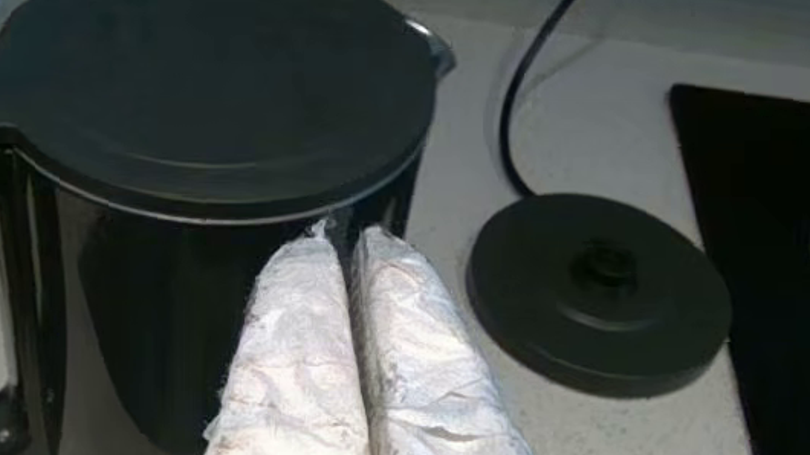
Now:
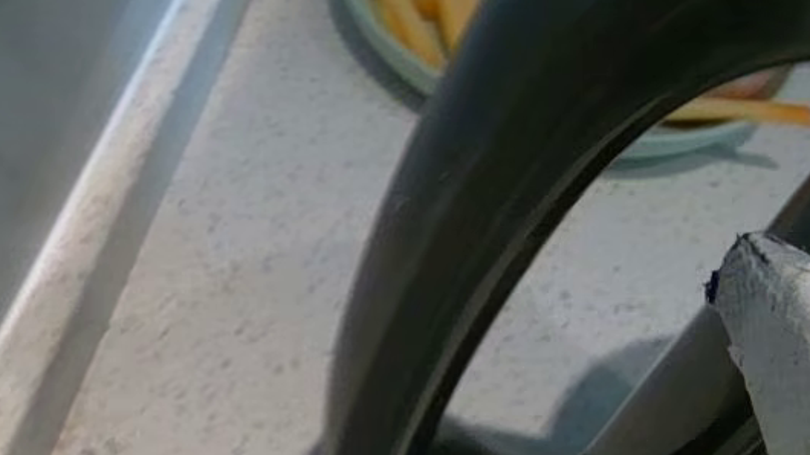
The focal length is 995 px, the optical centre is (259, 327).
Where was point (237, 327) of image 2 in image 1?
out of view
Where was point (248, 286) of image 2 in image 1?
out of view
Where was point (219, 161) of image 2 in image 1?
out of view
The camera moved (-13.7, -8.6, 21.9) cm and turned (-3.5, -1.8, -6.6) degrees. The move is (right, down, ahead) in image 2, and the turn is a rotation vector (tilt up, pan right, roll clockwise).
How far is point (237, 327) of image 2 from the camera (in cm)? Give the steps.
Same point in image 1: out of view, so can't triangulate
Depth by eye ≈ 32.2 cm
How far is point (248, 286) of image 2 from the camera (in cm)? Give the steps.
Same point in image 1: out of view, so can't triangulate
Depth by eye ≈ 33.4 cm
